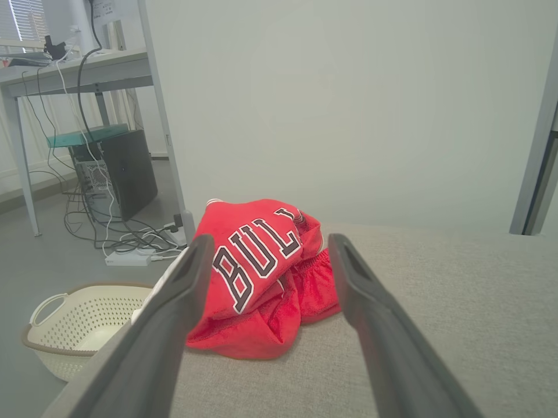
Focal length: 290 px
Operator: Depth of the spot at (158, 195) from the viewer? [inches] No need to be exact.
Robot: 81in
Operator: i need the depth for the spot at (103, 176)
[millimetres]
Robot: 1475mm
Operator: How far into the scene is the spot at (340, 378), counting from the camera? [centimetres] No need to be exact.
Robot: 23cm
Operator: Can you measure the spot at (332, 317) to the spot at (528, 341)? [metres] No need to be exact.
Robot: 0.17m
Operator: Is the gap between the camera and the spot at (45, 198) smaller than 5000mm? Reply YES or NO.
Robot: YES
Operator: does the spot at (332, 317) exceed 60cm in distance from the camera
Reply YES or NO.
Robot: NO
